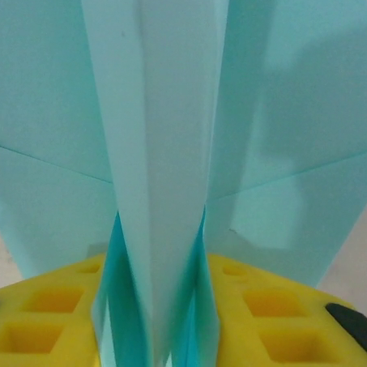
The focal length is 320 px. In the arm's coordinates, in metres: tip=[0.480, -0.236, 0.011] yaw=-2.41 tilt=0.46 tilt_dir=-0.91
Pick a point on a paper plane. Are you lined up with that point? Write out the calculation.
Paper plane: pixel (168, 99)
Spot straight below the gripper: (161, 270)
Offset right in the picture ≈ 0.000 m
Offset up in the picture ≈ 0.048 m
Picture right, in the arm's axes = (cos(yaw), sin(yaw)) = (cos(-2.41), sin(-2.41)) = (-0.744, -0.668)
Picture up, in the arm's axes = (-sin(yaw), cos(yaw)) = (0.668, -0.744)
Move = offset right × picture right + offset up × picture up = 0.000 × (-0.744, -0.668) + 0.048 × (0.668, -0.744) = (0.032, -0.036) m
Goal = tip + move = (0.480, -0.236) + (0.032, -0.036) = (0.512, -0.272) m
Distance to move = √(0.032² + (-0.036)²) = 0.048 m
Lined up (within 0.02 m)? 0.048 ≥ 0.02, so no
